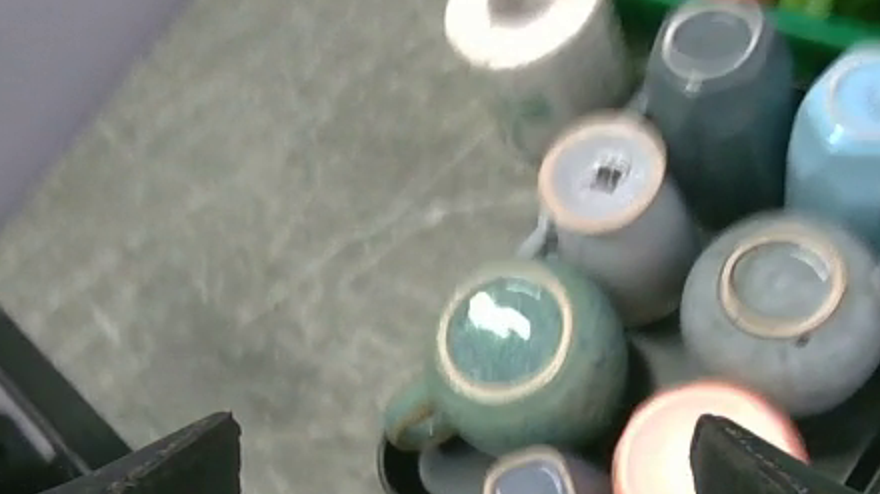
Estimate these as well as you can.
Pick the one farther from the gripper's fingertips: the tray located at column 859, row 441 or the pink mug?
(A) the pink mug (B) the tray
B
Quick one: in the image, is the tray located at column 859, row 441 right of the roll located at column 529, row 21 or left of it?
(A) right (B) left
A
In the camera image, is the roll up or down from the pink mug?
(A) down (B) up
B
